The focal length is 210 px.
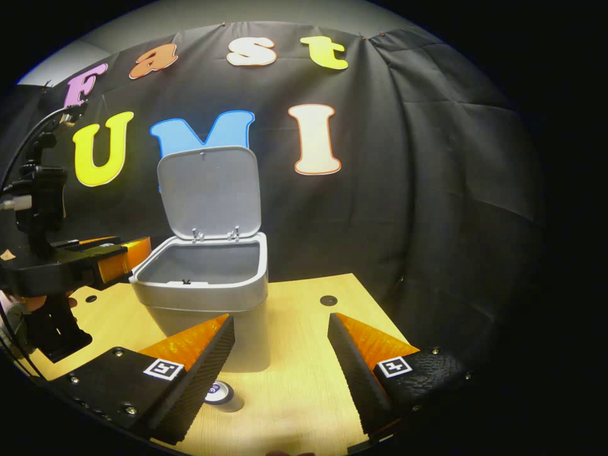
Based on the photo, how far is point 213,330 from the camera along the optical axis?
10.8 centimetres

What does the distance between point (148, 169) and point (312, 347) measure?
2.513 ft

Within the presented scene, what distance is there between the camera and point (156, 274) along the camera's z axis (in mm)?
265

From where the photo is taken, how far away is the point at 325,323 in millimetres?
482

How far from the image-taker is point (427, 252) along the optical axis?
2.151 feet

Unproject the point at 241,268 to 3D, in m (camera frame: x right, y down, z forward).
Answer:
(-0.128, 0.096, 0.396)

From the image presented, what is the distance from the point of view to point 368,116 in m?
0.620

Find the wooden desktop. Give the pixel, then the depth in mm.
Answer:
[306,379], 300 mm

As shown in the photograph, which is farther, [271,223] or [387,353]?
[271,223]

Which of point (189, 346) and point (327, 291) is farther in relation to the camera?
point (327, 291)

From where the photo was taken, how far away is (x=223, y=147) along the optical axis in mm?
303

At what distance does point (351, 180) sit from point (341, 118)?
262 mm

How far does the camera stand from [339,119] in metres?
0.613

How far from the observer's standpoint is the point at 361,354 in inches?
3.32

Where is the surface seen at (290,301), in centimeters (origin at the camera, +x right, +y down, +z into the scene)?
(-3.8, 25.5, 57.9)

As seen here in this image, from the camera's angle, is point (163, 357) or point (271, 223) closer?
point (163, 357)

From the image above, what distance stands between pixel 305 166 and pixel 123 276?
606 mm

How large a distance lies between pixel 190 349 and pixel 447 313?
2.806ft

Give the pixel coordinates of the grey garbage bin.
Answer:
(211, 304)

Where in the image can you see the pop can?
[218,393]
